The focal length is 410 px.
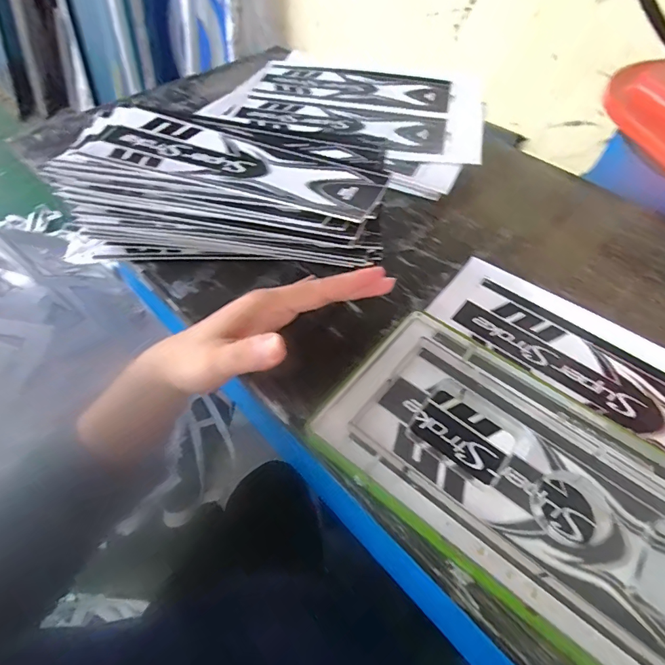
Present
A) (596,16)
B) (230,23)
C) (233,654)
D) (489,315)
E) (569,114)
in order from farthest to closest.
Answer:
1. (230,23)
2. (569,114)
3. (596,16)
4. (233,654)
5. (489,315)

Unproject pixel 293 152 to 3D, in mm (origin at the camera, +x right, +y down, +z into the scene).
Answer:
(-36, -166, 378)

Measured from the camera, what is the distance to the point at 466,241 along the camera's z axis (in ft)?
1.360

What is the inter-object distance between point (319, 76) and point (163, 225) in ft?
1.227

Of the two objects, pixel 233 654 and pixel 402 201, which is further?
pixel 233 654

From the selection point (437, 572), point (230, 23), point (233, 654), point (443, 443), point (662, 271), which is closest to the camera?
point (437, 572)

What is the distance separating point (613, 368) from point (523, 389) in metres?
0.089

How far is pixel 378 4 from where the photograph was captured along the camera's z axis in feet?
3.479

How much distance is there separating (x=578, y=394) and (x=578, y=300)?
0.102 metres

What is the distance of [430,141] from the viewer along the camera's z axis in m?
0.496

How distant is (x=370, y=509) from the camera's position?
26.0 centimetres

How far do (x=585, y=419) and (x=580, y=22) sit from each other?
89.6 cm

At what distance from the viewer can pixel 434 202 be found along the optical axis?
446mm

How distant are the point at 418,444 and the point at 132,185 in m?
0.328

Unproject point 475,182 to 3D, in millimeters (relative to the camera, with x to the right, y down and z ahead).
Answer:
(160, -167, 456)

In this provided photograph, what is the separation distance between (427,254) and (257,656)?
70.6cm

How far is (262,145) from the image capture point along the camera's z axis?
0.383 meters

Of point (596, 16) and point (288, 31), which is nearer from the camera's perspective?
point (596, 16)

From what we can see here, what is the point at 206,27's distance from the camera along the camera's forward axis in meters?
1.380

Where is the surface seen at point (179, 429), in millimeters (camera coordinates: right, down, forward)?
(-299, 189, 798)

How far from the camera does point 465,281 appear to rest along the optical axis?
37.3 centimetres

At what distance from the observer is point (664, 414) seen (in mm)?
298
